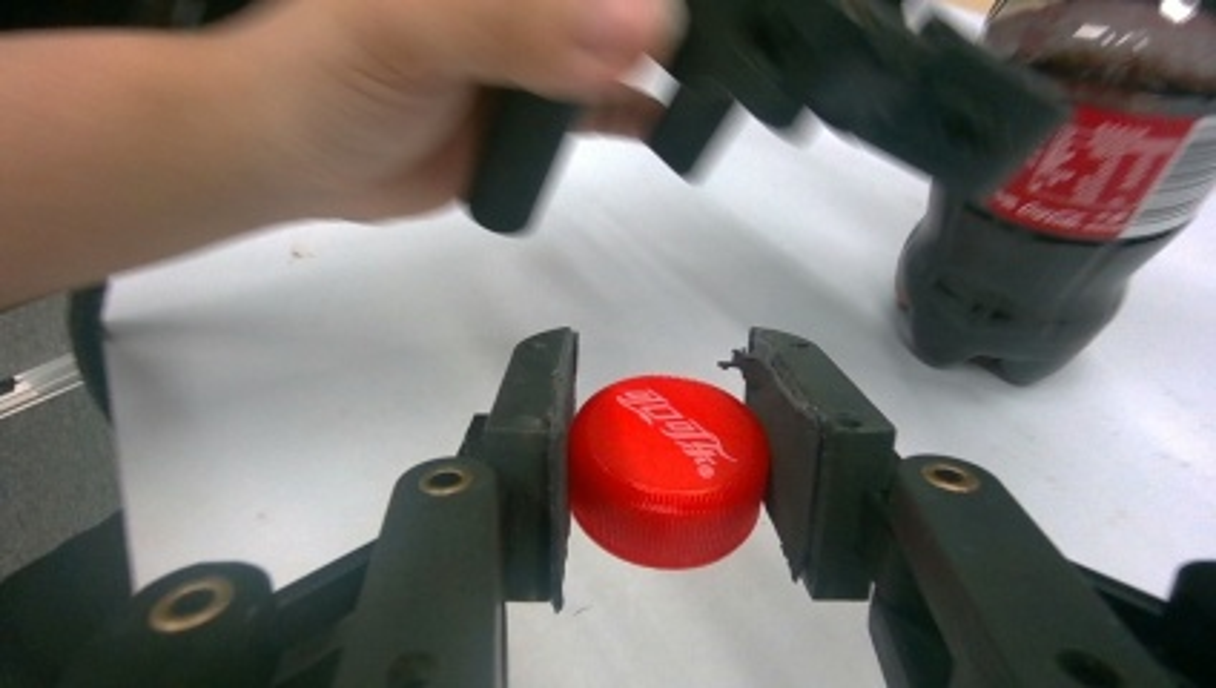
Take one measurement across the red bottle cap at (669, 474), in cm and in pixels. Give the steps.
True span ≈ 2.9 cm
Opposite edges: (669, 376), (669, 569)
Apparent span = 569 - 376 = 193 px
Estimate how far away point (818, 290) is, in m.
0.237
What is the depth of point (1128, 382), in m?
0.198
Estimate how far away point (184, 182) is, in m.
0.166
